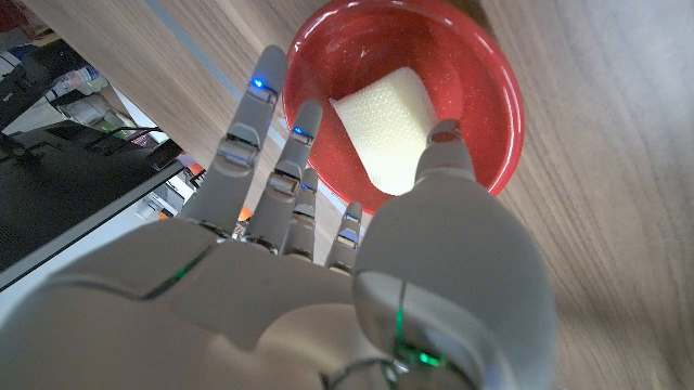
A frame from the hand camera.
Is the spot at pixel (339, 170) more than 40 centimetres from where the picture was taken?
No
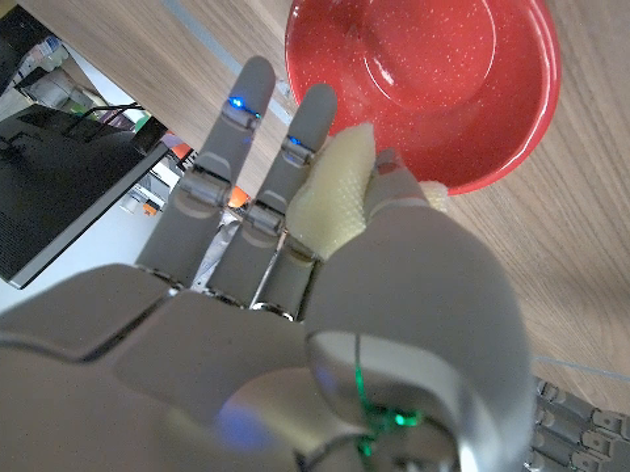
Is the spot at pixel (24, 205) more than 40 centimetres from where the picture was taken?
Yes
